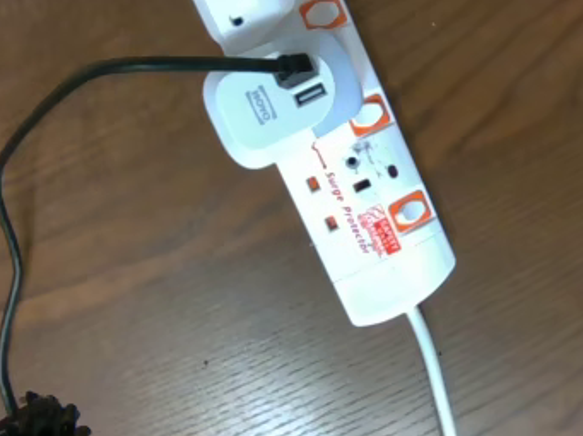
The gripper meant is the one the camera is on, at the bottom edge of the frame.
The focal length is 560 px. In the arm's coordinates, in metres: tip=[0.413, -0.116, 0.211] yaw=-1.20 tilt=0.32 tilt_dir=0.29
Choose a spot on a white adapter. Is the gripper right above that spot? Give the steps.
White adapter: at (317, 129)
Where the gripper would land: (320, 249)
Error right in the picture ≈ -0.001 m
Error up in the picture ≈ 0.061 m
Picture right, in the arm's axes = (cos(yaw), sin(yaw)) = (cos(-1.20), sin(-1.20)) = (0.362, -0.932)
Picture up, in the arm's axes = (-sin(yaw), cos(yaw)) = (0.932, 0.362)
Move = error right * picture right + error up * picture up = -0.001 * (0.362, -0.932) + 0.061 * (0.932, 0.362) = (0.056, 0.023) m
New position = tip + move = (0.413, -0.116) + (0.056, 0.023) = (0.469, -0.093) m
Distance to move = sqrt(0.056^2 + 0.023^2) = 0.061 m
Lined up (within 0.02 m)? 0.061 >= 0.02, so no
